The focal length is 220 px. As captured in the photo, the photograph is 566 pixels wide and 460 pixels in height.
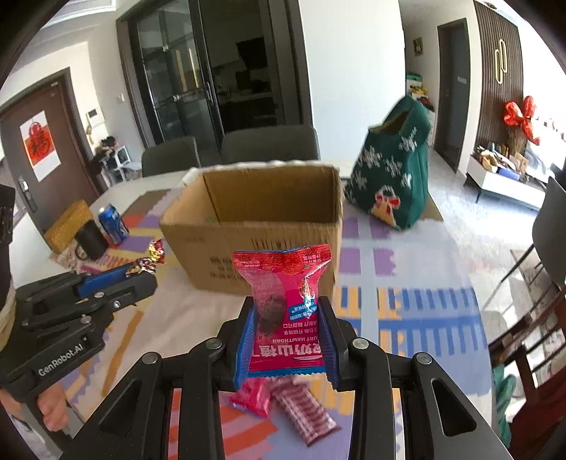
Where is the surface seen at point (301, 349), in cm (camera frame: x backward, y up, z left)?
(-10.5, -5.5, -0.8)

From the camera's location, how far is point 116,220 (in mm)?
457

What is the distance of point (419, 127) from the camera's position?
29.4 centimetres

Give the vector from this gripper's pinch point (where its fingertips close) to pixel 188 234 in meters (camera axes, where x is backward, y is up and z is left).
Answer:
(-0.120, 0.048, 0.121)

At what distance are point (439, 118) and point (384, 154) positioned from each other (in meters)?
3.328

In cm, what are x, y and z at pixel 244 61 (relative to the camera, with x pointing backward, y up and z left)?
(-258.7, 299.0, 68.2)

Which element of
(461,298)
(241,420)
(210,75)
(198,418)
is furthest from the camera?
(210,75)

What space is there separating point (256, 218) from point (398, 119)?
12.89 inches

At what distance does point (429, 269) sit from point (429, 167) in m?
2.572

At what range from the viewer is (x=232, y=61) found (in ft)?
8.375

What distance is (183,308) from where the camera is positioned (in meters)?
0.329

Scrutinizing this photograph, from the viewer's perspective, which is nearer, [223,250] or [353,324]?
[223,250]

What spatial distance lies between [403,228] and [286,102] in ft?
4.645

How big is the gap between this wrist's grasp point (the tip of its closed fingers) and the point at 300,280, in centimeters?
2.7

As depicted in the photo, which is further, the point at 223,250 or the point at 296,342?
the point at 223,250

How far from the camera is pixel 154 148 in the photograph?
0.873 metres

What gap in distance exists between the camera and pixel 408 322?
0.872ft

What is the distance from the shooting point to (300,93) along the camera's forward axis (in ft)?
3.676

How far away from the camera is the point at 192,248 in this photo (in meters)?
0.267

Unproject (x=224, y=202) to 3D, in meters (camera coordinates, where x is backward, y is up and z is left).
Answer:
(-0.385, 0.076, 0.114)

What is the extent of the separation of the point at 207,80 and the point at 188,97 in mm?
249

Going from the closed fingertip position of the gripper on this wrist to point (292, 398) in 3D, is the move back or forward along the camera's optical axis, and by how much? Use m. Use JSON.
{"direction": "forward", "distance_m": 0.079}

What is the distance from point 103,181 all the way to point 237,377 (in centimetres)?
256.5

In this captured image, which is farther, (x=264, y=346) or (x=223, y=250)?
(x=223, y=250)

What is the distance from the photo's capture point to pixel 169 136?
1.631 metres

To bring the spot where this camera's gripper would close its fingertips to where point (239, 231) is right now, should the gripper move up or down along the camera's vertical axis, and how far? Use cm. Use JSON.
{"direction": "up", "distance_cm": 5.0}

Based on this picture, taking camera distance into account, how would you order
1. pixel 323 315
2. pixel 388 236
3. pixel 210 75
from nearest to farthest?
pixel 323 315 → pixel 388 236 → pixel 210 75
